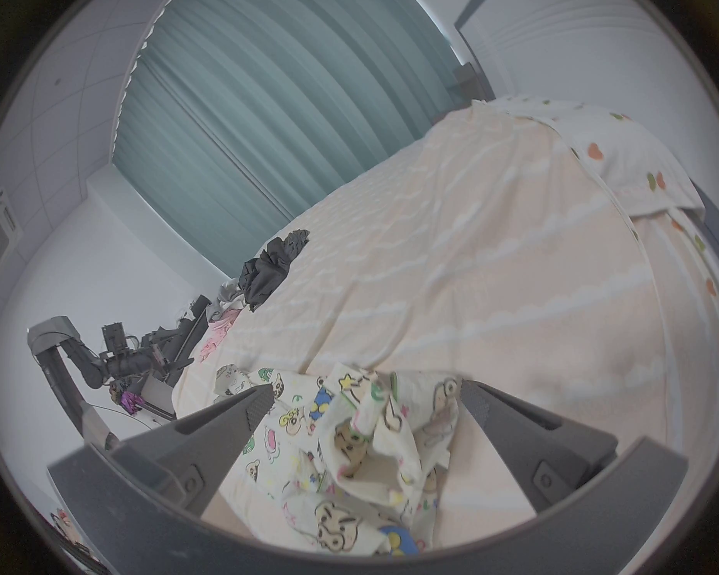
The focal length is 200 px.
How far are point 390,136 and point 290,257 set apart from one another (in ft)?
3.572

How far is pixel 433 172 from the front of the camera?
38.5 centimetres

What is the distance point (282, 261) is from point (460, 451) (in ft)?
2.498

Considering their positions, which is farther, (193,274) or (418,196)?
(193,274)

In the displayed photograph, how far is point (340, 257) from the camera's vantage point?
49.7cm

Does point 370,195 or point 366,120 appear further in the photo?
point 366,120

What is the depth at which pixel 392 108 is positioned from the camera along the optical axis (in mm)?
1002

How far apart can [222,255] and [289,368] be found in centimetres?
256.3

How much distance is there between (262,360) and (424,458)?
0.414m

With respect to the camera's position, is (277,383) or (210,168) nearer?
(277,383)

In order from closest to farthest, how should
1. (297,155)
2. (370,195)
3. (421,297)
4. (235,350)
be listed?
(421,297)
(235,350)
(370,195)
(297,155)

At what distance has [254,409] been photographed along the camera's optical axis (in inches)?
2.89

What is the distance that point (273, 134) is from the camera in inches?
47.23

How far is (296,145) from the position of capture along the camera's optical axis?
1264mm

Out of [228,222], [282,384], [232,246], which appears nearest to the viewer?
[282,384]

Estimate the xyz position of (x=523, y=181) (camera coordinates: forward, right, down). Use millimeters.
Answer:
(166, 183, -118)

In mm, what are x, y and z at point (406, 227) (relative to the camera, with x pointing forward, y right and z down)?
(379, 94, -119)

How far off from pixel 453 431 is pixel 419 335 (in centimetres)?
11.0

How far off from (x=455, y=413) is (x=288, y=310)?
1.481 feet

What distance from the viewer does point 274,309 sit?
561mm

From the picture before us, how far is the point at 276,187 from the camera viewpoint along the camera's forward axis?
5.078 feet

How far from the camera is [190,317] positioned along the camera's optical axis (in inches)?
79.71

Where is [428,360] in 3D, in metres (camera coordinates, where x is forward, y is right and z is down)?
(0.199, 0.074, 0.078)
